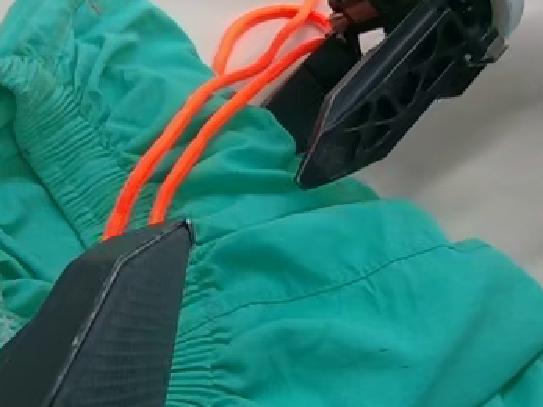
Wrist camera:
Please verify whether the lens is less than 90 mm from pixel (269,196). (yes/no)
no
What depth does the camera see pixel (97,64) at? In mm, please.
243 mm
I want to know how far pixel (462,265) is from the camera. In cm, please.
20.2 cm
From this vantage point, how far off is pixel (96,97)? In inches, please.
9.3 in
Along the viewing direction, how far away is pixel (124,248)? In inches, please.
3.2 in
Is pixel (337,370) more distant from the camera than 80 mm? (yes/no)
yes
